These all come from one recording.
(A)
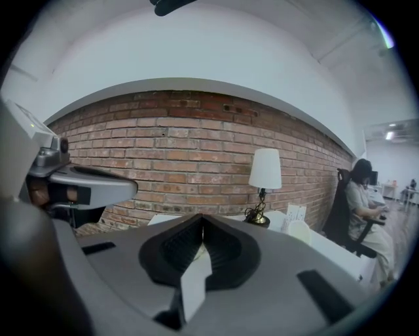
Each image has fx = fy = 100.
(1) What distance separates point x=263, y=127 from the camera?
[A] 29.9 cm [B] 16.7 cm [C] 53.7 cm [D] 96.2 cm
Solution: C
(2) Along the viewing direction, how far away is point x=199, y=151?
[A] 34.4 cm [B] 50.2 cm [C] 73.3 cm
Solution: B
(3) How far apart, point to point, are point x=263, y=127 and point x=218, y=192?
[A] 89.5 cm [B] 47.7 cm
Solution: B
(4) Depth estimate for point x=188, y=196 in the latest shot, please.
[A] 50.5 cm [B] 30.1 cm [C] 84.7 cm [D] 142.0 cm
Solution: A
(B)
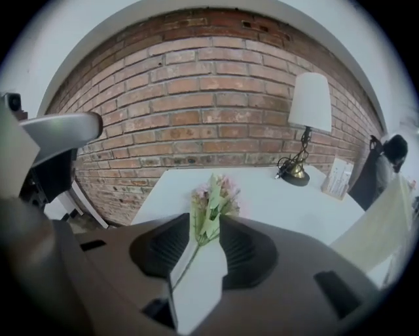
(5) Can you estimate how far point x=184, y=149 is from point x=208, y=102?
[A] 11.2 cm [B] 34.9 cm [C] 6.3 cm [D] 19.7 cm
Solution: D
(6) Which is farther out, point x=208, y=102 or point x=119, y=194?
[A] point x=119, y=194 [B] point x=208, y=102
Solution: A
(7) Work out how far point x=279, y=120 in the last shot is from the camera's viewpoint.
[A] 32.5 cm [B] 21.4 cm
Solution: A
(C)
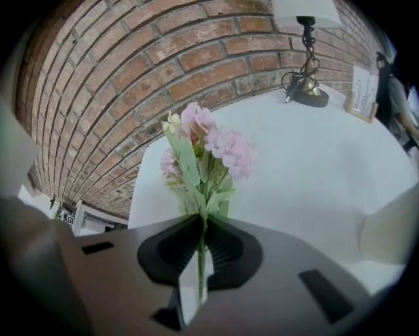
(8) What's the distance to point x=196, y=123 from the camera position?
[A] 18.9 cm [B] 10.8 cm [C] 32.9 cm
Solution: B
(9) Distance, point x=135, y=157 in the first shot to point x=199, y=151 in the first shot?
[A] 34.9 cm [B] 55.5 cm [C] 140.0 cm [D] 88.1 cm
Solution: A
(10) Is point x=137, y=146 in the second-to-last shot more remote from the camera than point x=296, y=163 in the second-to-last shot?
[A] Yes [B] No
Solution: A
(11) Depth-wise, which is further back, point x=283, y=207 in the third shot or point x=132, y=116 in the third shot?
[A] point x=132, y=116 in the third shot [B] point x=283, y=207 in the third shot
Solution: A
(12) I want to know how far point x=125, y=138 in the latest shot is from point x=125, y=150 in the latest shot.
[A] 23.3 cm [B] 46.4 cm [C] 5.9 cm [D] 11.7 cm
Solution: C
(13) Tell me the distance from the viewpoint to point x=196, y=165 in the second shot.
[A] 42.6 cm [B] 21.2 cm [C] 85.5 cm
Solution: A
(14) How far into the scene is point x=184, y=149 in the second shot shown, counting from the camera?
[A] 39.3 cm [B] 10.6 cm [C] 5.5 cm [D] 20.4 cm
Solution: A
